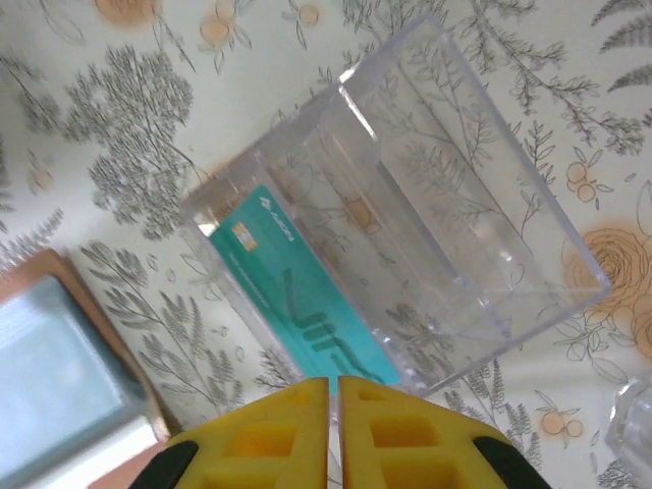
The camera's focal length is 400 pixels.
| teal card (x, y) | (302, 306) |
